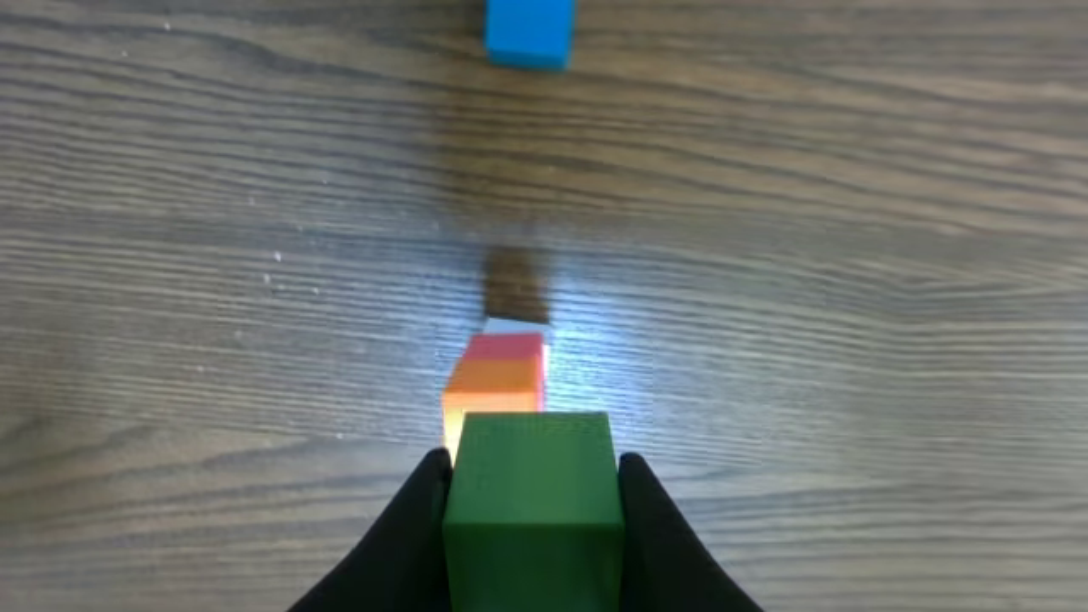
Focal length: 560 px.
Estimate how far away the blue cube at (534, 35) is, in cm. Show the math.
Real size ≈ 2.8 cm
Endpoints: (485, 35), (572, 35)
Size in pixels = 572 − 485 = 87 px
Distance from the camera = focal length × real size ÷ size in pixels = 560 × 2.8 ÷ 87 = 18.0 cm
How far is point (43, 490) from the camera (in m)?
0.252
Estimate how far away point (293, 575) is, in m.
0.262
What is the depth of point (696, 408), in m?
0.237
